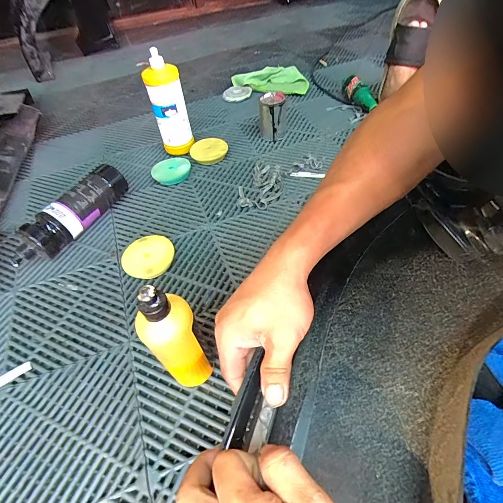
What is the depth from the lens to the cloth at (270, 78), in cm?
103.7
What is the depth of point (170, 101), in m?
0.734
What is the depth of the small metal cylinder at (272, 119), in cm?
83.4
